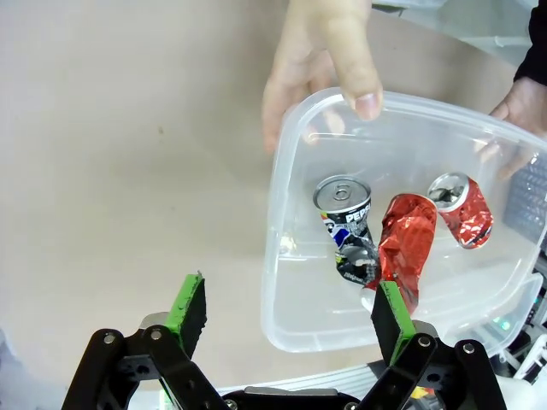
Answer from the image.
Which one is closer to the lens, pixel 135,67 or pixel 263,364, in this image? -> pixel 135,67
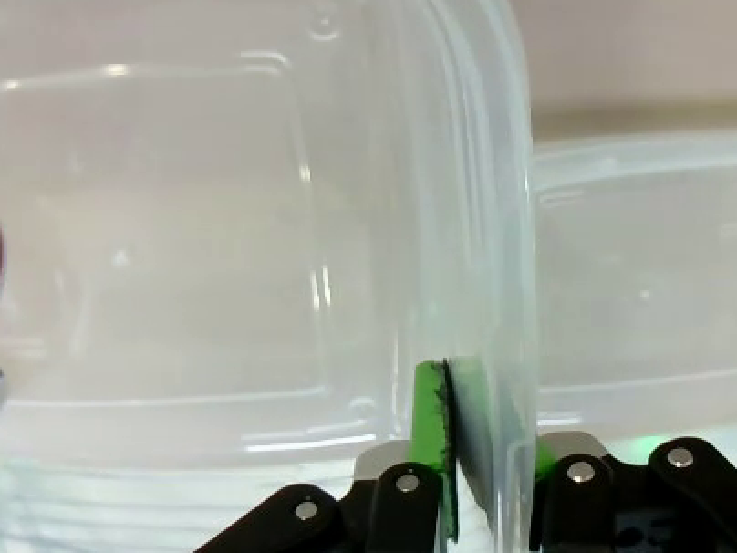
Which one is closer to the lens, pixel 217,265 or pixel 311,19, in this image? -> pixel 311,19
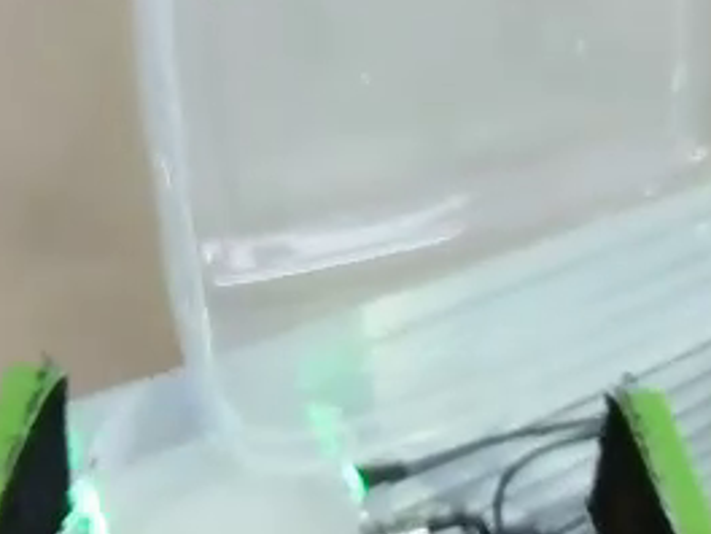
Which one is closer to the lens, pixel 181,6 or pixel 601,31, in this image? -> pixel 181,6
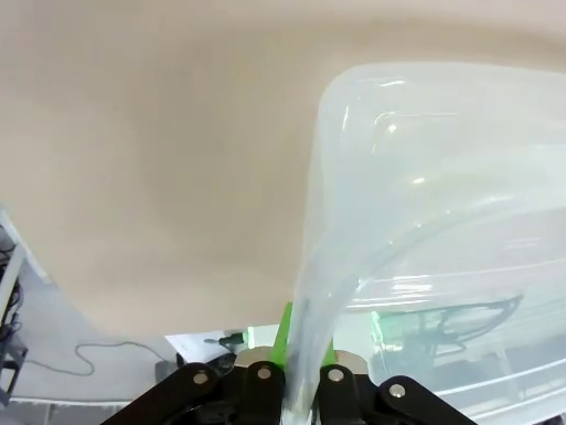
Which one is closer to the lens, pixel 274,127 or pixel 492,314, in this image? -> pixel 274,127
